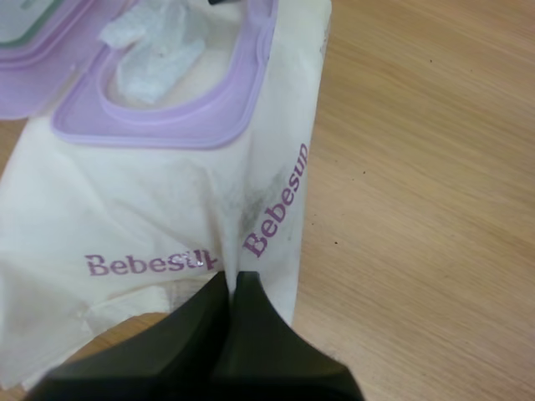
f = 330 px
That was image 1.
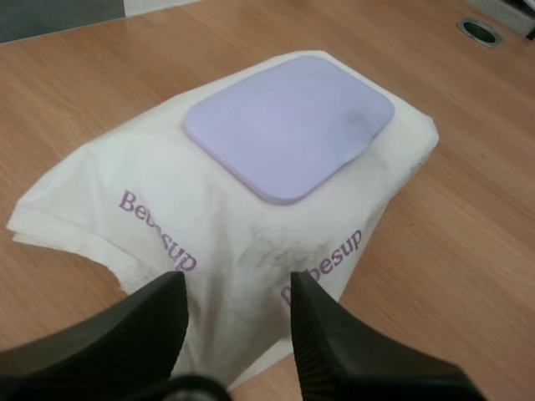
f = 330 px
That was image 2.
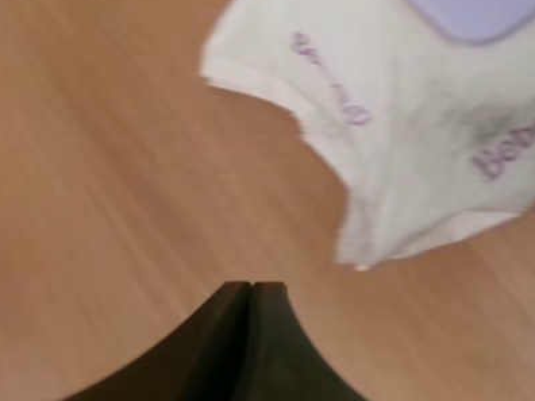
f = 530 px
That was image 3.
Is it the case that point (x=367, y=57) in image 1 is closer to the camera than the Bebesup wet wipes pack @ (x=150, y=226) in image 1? no
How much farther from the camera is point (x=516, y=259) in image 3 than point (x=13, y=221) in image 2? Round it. 7 cm
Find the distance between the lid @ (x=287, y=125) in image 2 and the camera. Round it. 15 cm
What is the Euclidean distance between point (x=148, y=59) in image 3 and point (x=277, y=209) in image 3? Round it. 11 cm
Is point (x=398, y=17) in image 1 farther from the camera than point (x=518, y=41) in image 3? yes
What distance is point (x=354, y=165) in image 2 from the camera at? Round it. 15 cm
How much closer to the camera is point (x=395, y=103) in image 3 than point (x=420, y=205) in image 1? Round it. 5 cm
